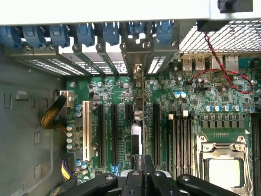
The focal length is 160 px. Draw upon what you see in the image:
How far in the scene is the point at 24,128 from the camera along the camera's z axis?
0.17 meters

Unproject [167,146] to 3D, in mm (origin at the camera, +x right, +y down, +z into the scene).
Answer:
(55, 69, 238)

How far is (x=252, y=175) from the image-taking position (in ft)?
0.76

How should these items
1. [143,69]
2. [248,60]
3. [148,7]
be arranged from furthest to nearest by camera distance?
[248,60] → [143,69] → [148,7]

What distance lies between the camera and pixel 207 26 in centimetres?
10.5

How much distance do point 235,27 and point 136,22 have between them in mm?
84

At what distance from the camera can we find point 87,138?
0.759ft

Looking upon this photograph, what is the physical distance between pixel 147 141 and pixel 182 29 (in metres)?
0.16

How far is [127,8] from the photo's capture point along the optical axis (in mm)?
91

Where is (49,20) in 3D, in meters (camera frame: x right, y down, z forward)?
(-0.047, -0.046, 0.093)

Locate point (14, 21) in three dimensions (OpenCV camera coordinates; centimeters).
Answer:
(-6.8, -4.6, 9.3)

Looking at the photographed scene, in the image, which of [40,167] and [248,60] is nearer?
[40,167]

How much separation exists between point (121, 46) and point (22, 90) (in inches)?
4.43

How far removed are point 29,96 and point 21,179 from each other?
0.09 metres

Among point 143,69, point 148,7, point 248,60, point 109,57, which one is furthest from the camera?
point 248,60

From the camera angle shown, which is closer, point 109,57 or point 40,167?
point 109,57

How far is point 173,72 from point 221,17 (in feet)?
0.49

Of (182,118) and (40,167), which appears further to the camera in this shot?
(182,118)

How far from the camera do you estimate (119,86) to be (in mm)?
244

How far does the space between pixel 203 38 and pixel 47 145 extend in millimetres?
221

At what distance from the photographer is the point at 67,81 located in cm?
24.7

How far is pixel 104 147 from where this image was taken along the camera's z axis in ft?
0.79

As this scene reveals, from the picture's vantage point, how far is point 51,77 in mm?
219
